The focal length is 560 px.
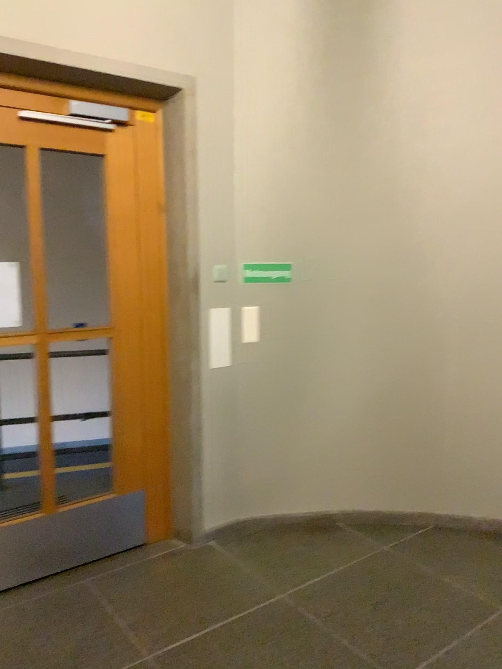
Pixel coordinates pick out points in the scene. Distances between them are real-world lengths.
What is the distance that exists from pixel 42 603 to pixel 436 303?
8.27 feet

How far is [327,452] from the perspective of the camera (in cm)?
330

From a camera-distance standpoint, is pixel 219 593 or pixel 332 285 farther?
pixel 332 285

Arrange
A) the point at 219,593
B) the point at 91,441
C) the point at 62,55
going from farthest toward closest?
the point at 91,441
the point at 219,593
the point at 62,55

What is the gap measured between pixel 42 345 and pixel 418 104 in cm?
234

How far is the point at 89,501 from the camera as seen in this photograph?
285cm

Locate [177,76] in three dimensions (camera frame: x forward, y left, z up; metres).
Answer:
(2.72, 0.35, 1.23)

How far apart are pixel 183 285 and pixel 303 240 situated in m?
0.74

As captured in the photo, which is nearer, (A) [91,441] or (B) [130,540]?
(B) [130,540]

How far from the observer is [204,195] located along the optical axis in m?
2.91

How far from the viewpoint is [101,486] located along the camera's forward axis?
3.79 metres

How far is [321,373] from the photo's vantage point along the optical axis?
324cm

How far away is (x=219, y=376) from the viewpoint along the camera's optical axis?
310cm

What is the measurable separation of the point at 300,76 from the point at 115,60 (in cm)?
102

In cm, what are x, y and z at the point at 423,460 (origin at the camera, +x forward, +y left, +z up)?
(328, -102, -78)

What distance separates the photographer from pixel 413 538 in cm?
311

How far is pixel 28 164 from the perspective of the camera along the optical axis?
2506mm

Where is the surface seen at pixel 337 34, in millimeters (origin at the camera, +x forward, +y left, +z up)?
(3012, -473, 1587)

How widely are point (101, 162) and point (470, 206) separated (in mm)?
1985

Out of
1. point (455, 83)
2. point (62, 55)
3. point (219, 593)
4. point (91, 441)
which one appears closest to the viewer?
point (62, 55)

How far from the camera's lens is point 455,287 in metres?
3.14

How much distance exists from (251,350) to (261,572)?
3.80ft

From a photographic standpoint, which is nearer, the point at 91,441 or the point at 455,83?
the point at 455,83
